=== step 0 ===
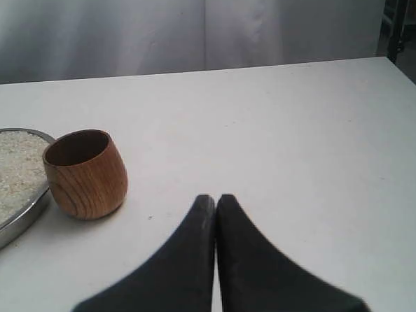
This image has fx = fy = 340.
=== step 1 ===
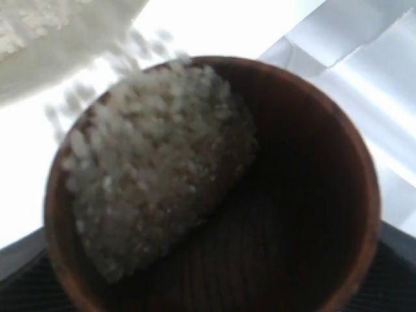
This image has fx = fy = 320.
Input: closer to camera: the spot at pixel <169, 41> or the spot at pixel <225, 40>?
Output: The spot at pixel <169, 41>
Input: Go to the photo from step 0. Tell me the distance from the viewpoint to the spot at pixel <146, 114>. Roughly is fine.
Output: ~560 millimetres
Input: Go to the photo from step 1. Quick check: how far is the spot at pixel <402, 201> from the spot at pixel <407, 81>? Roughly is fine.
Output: ~231 millimetres
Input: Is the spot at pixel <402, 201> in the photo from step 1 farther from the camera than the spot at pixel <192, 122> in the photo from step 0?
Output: Yes
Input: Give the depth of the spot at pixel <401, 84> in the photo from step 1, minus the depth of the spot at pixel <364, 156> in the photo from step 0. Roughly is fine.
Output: 193 millimetres
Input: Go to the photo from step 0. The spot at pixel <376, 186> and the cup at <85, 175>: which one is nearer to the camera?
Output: The cup at <85, 175>
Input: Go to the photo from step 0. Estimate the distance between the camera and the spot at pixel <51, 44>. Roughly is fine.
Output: ~864 millimetres
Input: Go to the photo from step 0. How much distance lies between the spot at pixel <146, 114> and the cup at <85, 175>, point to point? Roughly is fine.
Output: ~246 millimetres
